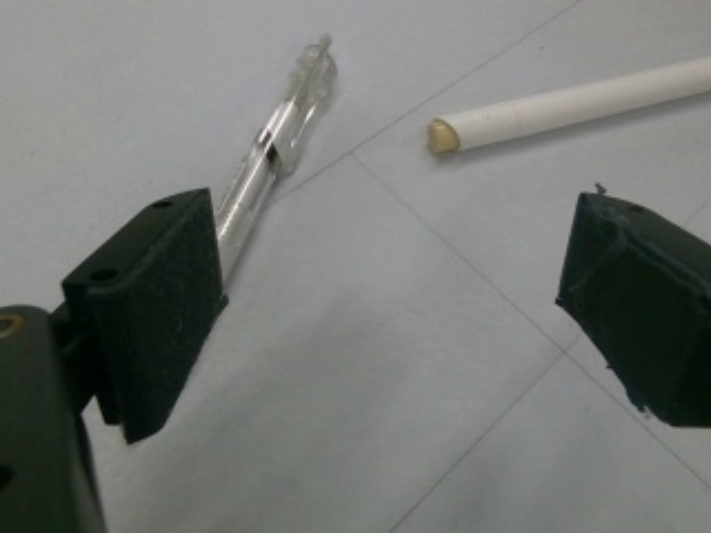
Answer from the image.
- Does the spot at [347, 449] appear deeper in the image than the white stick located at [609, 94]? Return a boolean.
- false
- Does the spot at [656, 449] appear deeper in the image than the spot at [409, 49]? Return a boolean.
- false
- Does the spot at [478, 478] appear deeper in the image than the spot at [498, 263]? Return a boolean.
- false
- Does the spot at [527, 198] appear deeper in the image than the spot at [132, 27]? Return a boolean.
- false
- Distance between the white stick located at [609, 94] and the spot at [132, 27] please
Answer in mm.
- 183mm
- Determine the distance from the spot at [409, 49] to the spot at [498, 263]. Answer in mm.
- 96mm
